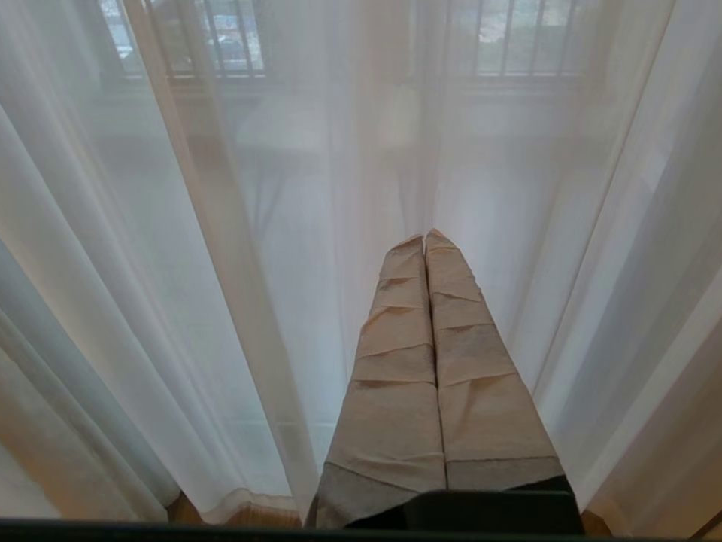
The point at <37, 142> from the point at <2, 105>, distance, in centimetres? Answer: Straight line: 5.5 centimetres.
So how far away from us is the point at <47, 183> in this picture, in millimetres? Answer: 644 millimetres, roughly.
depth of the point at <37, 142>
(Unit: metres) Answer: Roughly 0.612 metres.
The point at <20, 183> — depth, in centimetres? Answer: I'd say 63.7 centimetres.
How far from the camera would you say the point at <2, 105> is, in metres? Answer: Approximately 0.605 metres.
